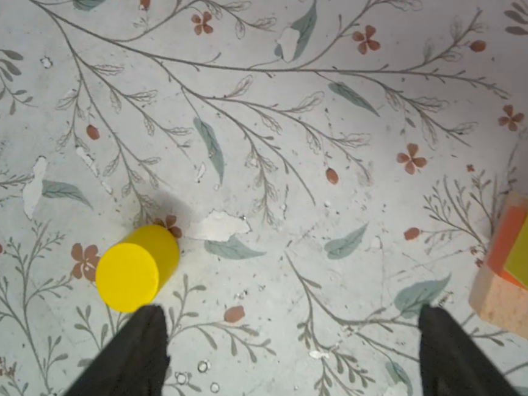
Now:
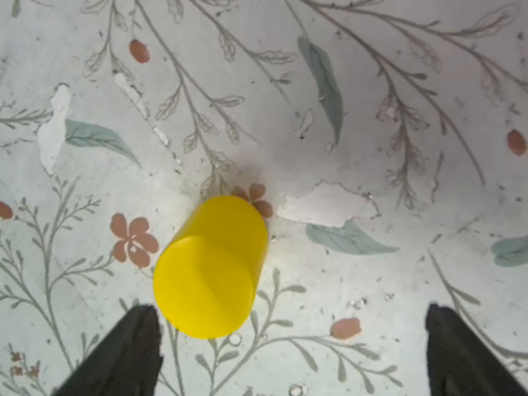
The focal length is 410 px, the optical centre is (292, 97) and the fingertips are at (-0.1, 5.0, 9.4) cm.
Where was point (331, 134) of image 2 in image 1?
[217, 178]
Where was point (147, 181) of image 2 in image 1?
[97, 219]
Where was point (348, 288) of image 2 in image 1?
[234, 284]
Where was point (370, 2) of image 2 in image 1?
[236, 94]
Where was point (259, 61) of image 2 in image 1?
[170, 134]
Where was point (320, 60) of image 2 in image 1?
[208, 131]
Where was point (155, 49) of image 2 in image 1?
[103, 130]
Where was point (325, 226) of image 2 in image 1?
[216, 240]
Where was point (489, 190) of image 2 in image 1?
[319, 208]
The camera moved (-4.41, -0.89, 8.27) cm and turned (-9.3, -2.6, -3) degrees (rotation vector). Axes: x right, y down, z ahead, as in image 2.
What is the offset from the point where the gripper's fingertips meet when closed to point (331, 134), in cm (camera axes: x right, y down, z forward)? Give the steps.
In image 1: (217, 178)
Lens distortion: small
Corrected for the turn = (217, 178) rotated by (9.3, 2.6, 3) degrees = (235, 107)
Disparity in x = 235 - 331 = -96 px
Pixels from centre = 235 - 292 = -57 px
Depth = (focal length * move right - pixels from centre * move ahead) / disparity = (410 * (-4.41) - (-57) * 8.27) / (-96) = (-1808.1 - (-471.39)) / (-96) = -1336.71 / (-96) = 13.9 cm
Right of the camera = (x - centre x) * depth / focal length = (331 - 292) * 13.9 / 410 = 1.3 cm
Down from the camera = (y - centre y) * depth / focal length = (134 - 97) * 13.9 / 410 = 1.3 cm
From the fingertips = (right, down, depth) - fingertips = (1.3, 1.3, 13.9) - (-0.1, 5.0, 9.4) = (1.4, -3.7, 4.5) cm
Between the fingers? no
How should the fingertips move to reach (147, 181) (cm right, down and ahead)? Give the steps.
In image 1: (97, 219)
Lens distortion: small, but non-square pixels can throw off triangulation
Depth by eye: about 14.6 cm
Right of the camera: about -5.2 cm
Down from the camera: about 2.8 cm
From the fingertips = (right, down, depth) - fingertips = (-5.2, 2.8, 14.6) - (-0.1, 5.0, 9.4) = (-5.1, -2.2, 5.2) cm
Between the fingers? no
